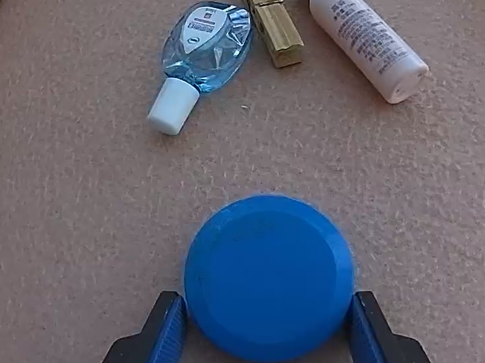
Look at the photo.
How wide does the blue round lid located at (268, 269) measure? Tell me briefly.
It measures about 5 centimeters.
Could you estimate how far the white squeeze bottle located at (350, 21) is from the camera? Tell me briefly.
Close to 14 centimeters.
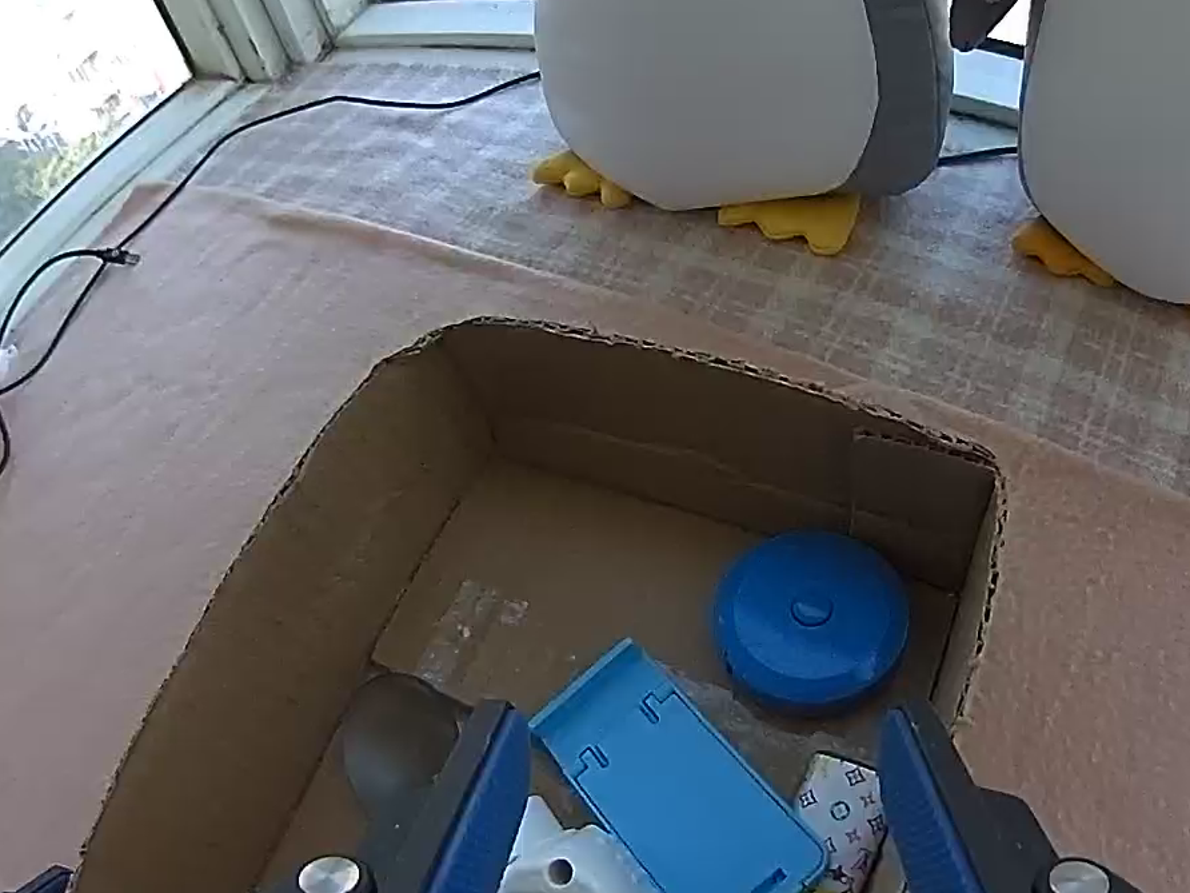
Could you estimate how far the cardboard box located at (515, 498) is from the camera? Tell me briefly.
Close to 25 centimeters.
